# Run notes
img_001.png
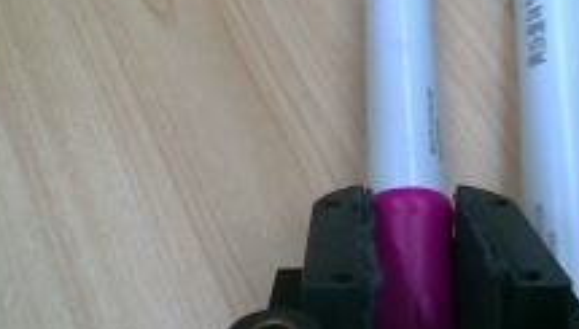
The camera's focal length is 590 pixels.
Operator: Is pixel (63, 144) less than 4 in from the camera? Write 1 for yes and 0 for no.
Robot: 0
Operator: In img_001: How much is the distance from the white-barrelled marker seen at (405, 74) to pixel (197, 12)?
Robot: About 2.6 in.
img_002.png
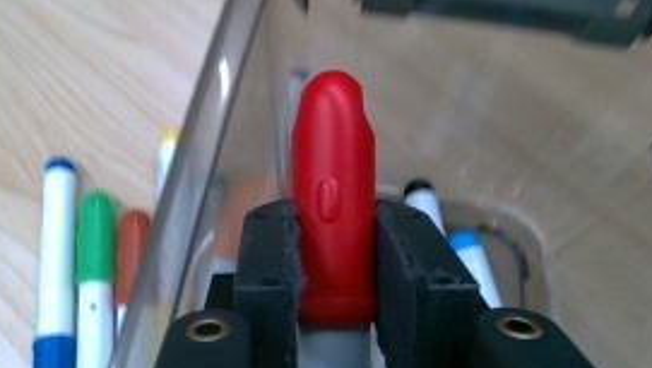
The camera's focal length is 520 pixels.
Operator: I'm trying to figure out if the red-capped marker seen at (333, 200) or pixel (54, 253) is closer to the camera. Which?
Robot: The red-capped marker seen at (333, 200).
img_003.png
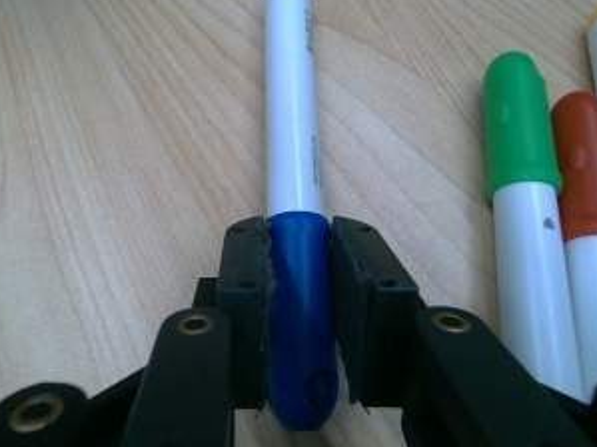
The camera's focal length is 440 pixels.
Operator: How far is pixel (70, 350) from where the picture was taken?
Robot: About 4.0 in.
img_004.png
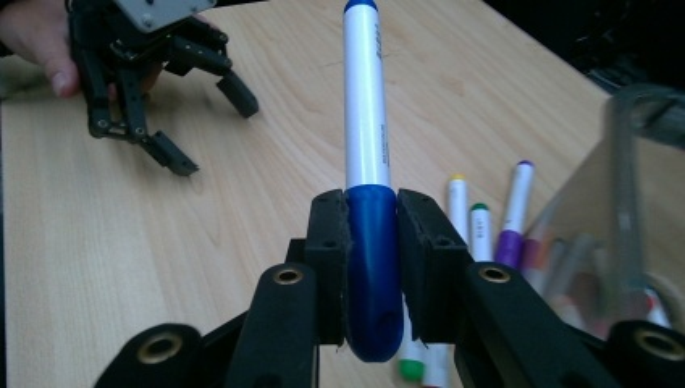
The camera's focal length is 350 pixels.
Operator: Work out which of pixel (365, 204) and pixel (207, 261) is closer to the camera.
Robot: Pixel (365, 204).
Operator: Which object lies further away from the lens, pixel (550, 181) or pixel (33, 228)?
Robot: Pixel (550, 181).
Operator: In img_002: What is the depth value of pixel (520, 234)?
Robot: About 10.2 in.
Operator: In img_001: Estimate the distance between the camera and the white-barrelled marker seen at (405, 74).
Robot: About 3.9 in.
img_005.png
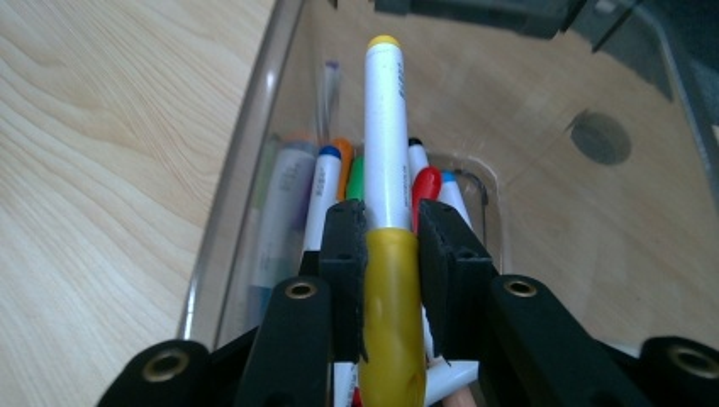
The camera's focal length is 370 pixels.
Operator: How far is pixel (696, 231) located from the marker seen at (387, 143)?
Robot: About 11.0 in.
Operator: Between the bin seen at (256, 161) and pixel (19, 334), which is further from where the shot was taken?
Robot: Pixel (19, 334).
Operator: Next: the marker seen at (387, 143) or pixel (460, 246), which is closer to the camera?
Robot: Pixel (460, 246).
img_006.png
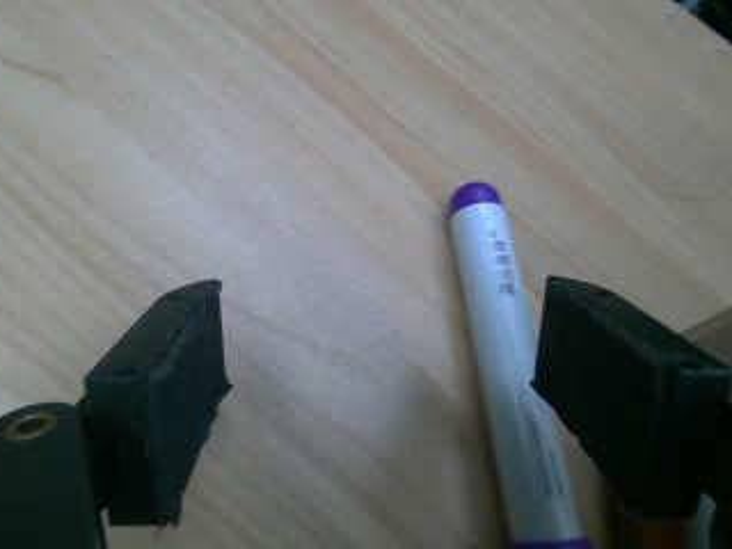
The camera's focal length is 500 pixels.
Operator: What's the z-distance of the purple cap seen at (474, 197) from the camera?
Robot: About 5.5 in.
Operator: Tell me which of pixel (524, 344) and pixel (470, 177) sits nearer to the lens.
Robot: Pixel (524, 344).
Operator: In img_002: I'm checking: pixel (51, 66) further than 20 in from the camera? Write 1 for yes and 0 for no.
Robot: 0
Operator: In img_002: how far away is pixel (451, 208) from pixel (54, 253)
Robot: About 7.4 in.
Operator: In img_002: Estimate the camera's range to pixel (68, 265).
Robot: About 8.7 in.
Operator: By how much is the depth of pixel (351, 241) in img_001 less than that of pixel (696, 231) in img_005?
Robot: 7.4 in.
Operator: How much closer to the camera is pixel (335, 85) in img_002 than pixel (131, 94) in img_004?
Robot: 5.1 in.
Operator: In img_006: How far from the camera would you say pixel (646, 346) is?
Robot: About 2.7 in.
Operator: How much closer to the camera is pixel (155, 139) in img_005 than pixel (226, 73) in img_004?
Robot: 1.9 in.
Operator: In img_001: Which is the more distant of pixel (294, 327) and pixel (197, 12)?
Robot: Pixel (197, 12).
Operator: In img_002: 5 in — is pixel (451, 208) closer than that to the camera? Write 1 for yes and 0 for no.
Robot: 0
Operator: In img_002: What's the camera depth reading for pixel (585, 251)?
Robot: About 10.2 in.
